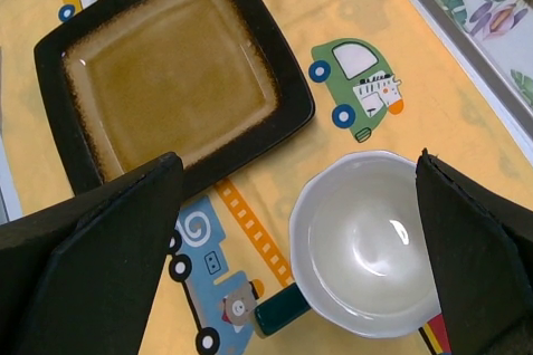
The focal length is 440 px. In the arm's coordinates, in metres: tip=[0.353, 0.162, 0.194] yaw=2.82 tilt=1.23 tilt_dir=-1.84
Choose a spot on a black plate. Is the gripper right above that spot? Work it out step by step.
Black plate: pixel (293, 112)
Where the gripper would land: (325, 196)
Gap right in the image ≈ -0.035 m
Gap up in the image ≈ 0.075 m
Image right, in the arm's axes = (cos(yaw), sin(yaw)) = (cos(2.82), sin(2.82)) = (-0.949, 0.316)
Image up, in the arm's axes = (-sin(yaw), cos(yaw)) = (-0.316, -0.949)
Move = gap right · image right + gap up · image up = -0.035 · (-0.949, 0.316) + 0.075 · (-0.316, -0.949) = (0.010, -0.082) m
New position = tip + move = (0.353, 0.162) + (0.010, -0.082) = (0.363, 0.080) m
Distance to move = √(0.010² + (-0.082)²) = 0.083 m
Lined up (within 0.02 m)? 0.083 ≥ 0.02, so no
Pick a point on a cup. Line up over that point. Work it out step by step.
Cup: pixel (358, 248)
Where the gripper would land: (325, 196)
Gap right in the image ≈ 0.010 m
Gap up in the image ≈ -0.021 m
Image right, in the arm's axes = (cos(yaw), sin(yaw)) = (cos(2.82), sin(2.82)) = (-0.949, 0.316)
Image up, in the arm's axes = (-sin(yaw), cos(yaw)) = (-0.316, -0.949)
Move = gap right · image right + gap up · image up = 0.010 · (-0.949, 0.316) + (-0.021) · (-0.316, -0.949) = (-0.003, 0.023) m
New position = tip + move = (0.353, 0.162) + (-0.003, 0.023) = (0.350, 0.185) m
Distance to move = √((-0.003)² + 0.023²) = 0.023 m
Lined up already (within 0.02 m)? 0.023 ≥ 0.02, so no
